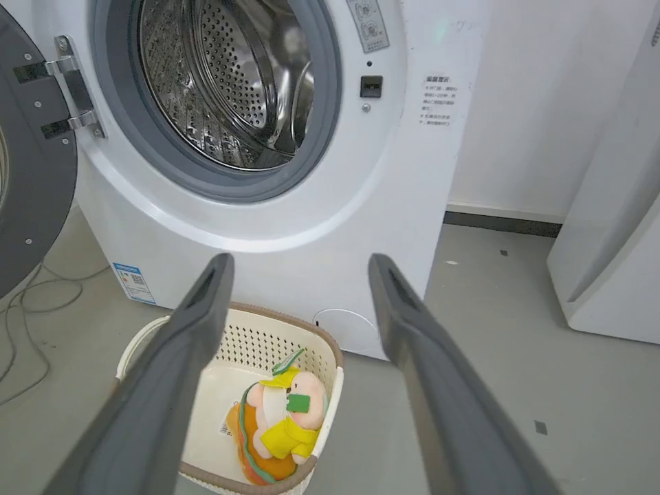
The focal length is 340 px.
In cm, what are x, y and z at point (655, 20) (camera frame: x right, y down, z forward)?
(47.0, -32.6, 50.1)

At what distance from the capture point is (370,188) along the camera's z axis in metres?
0.419

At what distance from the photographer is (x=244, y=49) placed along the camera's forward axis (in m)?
0.706

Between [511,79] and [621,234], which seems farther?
[511,79]

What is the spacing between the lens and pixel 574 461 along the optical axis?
0.522 meters

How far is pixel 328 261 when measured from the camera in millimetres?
500

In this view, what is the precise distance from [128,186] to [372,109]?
0.409m

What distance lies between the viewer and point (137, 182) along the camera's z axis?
0.524 metres

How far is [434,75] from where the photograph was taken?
12.75 inches

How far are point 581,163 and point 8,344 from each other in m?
1.348

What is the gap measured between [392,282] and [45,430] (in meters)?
0.726

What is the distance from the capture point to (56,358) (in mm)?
638

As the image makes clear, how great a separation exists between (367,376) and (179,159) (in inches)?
19.36

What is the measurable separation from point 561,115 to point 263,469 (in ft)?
2.908

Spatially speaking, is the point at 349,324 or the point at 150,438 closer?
the point at 150,438

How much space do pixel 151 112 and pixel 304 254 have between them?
32.7cm

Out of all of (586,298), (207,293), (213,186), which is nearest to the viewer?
(207,293)

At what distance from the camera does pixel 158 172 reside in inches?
19.87

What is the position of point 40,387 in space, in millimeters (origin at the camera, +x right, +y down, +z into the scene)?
(-551, 269, 587)

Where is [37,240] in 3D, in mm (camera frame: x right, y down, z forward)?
(-422, -10, 445)

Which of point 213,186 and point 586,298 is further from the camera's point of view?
point 586,298

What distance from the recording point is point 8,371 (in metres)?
0.608

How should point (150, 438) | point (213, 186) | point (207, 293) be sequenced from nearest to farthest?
1. point (150, 438)
2. point (207, 293)
3. point (213, 186)
